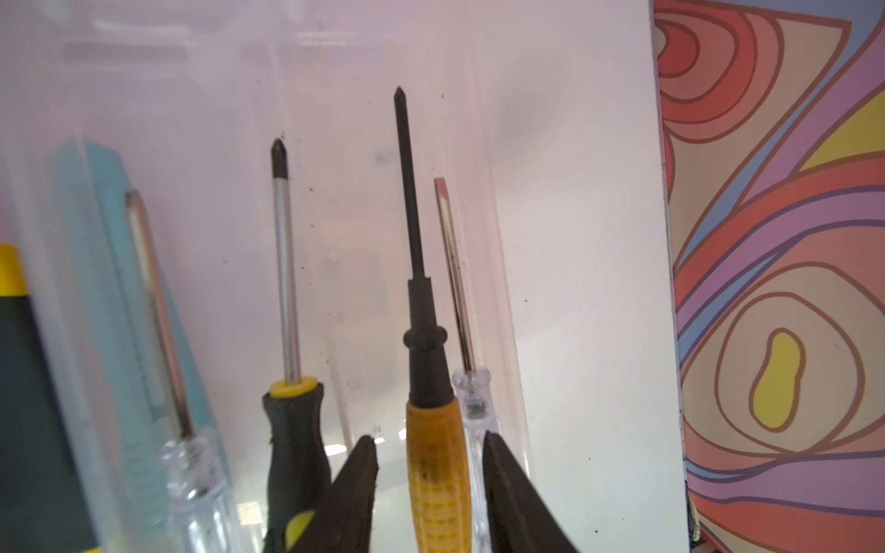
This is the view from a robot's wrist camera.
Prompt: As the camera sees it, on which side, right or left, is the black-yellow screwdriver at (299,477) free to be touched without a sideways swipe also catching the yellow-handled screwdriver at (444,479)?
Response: left

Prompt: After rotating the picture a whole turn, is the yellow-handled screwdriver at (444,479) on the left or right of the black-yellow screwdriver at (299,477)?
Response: right

